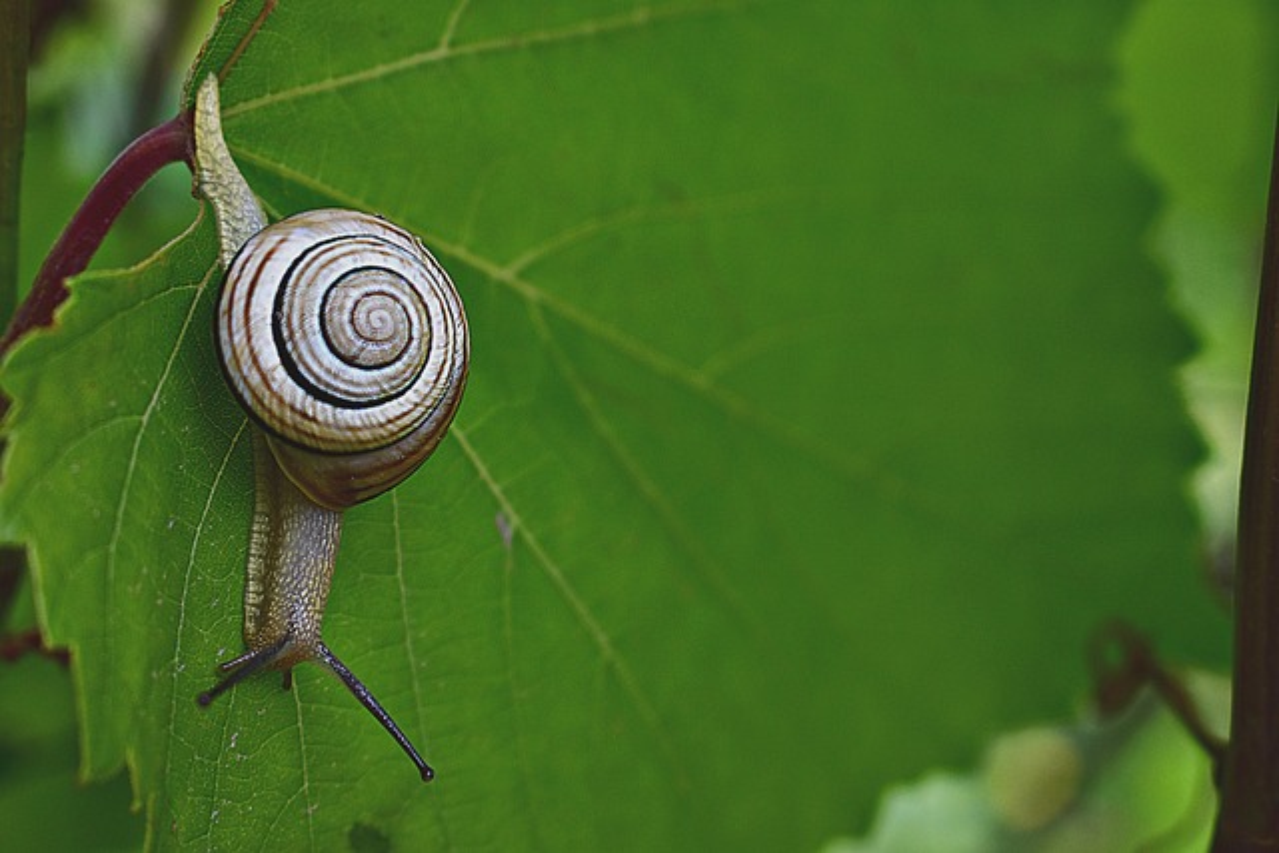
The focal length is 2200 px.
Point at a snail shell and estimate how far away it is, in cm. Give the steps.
Position in the image: (344, 350)
Edge pixels: (312, 210), (376, 494)
Apparent size = √((376 − 312)² + (494 − 210)²) = 291 px
Real size ≈ 2.1 cm
Distance from the camera = focal length × real size ÷ apparent size = 2200 × 2.1 ÷ 291 = 15.9 cm
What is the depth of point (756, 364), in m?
0.206
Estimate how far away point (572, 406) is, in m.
0.187
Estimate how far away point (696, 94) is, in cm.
19.5
